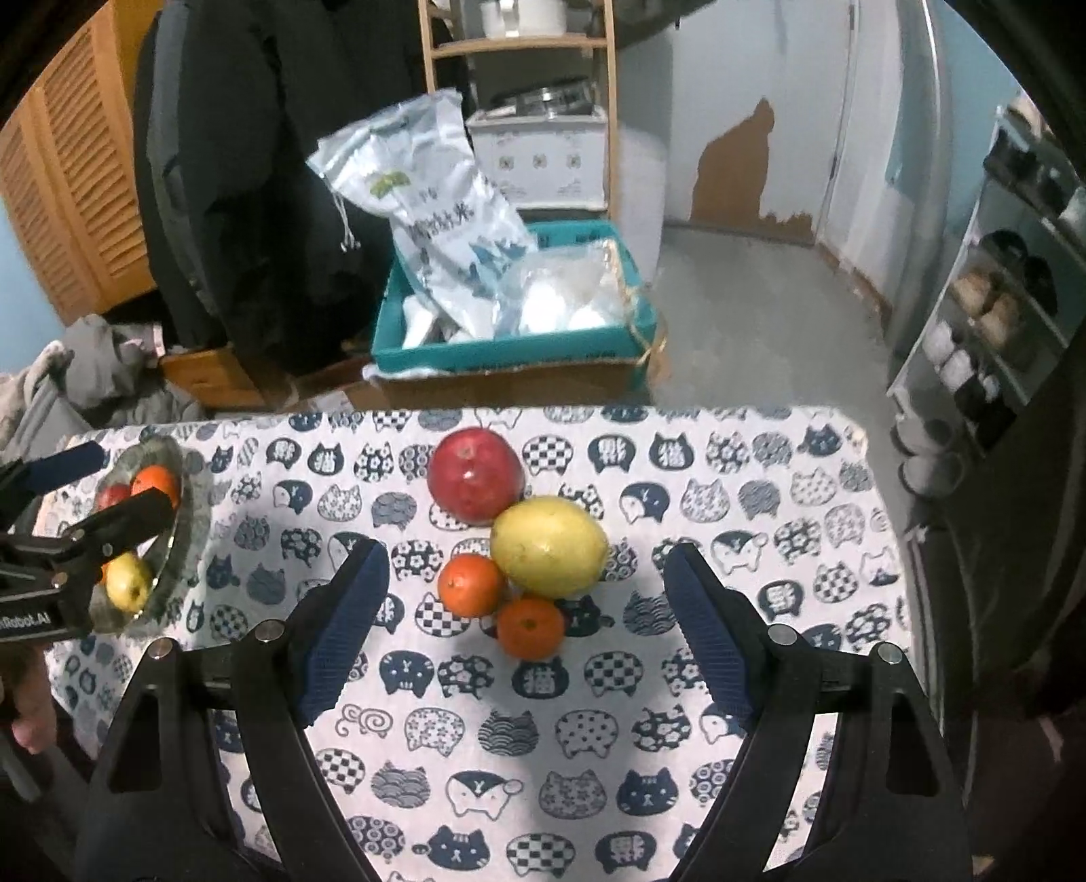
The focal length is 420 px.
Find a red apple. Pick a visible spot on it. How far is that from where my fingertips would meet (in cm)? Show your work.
Where the fingertips would meet: pixel (528, 554), depth ~ 12.9 cm
Red apple: pixel (476, 480), depth ~ 28.6 cm
Ahead = object depth - fingertip depth = 28.6 - 12.9 = 15.7 cm
Right of the fingertips ~ -3.5 cm
Down from the fingertips ~ -0.8 cm
Distance = sqrt(ahead**2 + right**2 + down**2) = sqrt(15.7**2 + (-3.5)**2 + (-0.8)**2) = 16.1 cm
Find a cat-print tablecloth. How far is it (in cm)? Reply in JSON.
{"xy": [609, 733], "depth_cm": 22.7}
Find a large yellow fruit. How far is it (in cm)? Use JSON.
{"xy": [550, 547], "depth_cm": 25.7}
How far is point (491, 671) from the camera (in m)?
0.263
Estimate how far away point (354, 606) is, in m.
0.091
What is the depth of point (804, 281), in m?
1.172
